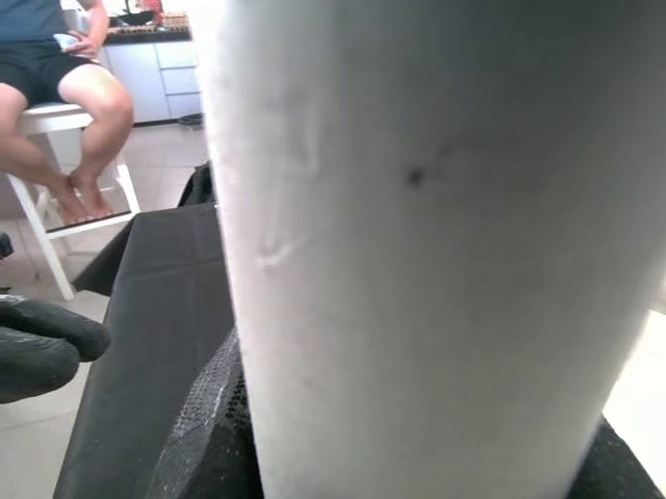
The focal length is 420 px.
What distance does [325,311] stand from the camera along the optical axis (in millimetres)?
58

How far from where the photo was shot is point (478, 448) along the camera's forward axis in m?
0.062

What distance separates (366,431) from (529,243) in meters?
0.035

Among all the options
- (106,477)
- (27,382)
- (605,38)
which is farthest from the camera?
(106,477)

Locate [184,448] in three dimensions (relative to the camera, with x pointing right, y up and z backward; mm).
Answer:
(-22, -29, -63)

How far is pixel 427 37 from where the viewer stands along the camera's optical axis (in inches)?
1.83

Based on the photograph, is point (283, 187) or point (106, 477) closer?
point (283, 187)

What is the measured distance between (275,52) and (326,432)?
0.173 feet

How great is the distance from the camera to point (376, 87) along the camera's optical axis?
4.9cm

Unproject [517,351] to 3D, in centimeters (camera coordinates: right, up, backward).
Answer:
(2.4, -1.3, -5.6)

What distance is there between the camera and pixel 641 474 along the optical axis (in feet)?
0.211

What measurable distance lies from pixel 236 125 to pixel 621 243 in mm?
52

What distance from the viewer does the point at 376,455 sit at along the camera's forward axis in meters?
0.063

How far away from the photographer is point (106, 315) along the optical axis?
371 millimetres

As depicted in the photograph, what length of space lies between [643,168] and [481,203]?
20 mm

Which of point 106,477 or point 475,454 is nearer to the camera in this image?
point 475,454

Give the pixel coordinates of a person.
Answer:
(62,94)

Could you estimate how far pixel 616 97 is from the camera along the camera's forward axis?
0.048 metres
